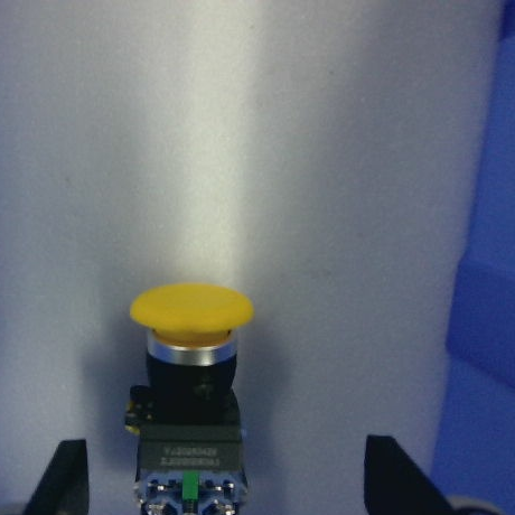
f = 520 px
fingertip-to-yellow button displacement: 1 cm left, 4 cm up, 2 cm forward
